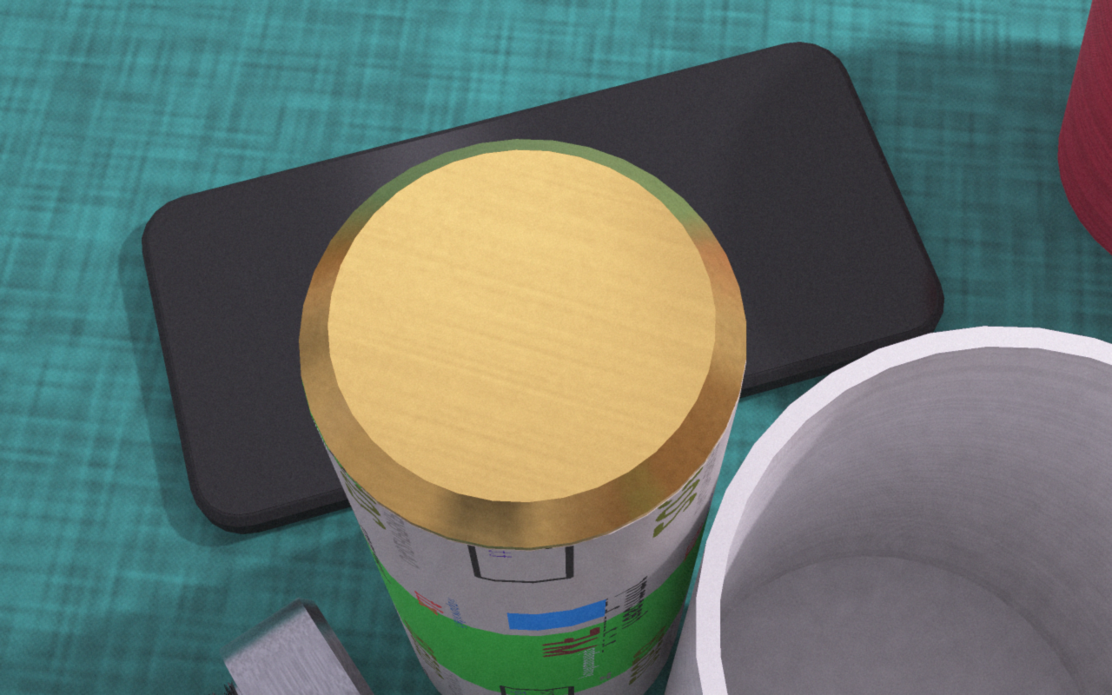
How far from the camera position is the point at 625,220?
0.181m

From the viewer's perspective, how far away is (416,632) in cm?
24.0

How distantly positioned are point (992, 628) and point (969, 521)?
33mm

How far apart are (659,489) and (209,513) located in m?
0.153

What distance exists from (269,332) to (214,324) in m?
0.012

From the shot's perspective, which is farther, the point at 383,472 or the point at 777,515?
the point at 777,515

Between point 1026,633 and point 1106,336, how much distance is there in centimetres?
6.9

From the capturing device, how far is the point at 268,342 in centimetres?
31.3

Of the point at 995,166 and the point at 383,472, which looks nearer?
the point at 383,472

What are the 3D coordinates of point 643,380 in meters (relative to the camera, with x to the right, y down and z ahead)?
(0.010, 0.004, 0.173)

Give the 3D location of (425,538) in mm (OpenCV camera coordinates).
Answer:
(-15, 22, 174)

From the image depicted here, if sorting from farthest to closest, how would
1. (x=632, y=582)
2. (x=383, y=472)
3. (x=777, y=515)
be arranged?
1. (x=777, y=515)
2. (x=632, y=582)
3. (x=383, y=472)

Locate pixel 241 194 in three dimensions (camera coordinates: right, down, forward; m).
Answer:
(-0.068, -0.033, 0.327)

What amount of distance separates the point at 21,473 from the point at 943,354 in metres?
0.195

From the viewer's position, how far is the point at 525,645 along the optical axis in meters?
0.213

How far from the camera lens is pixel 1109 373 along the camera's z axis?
20.5 cm

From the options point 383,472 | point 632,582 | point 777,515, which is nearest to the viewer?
point 383,472

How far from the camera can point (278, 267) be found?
0.320 m

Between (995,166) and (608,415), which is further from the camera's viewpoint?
(995,166)

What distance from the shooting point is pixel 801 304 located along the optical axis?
31.5 centimetres

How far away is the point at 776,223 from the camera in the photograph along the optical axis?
32.3cm

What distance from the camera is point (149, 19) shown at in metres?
0.356

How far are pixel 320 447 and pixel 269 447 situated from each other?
0.033ft
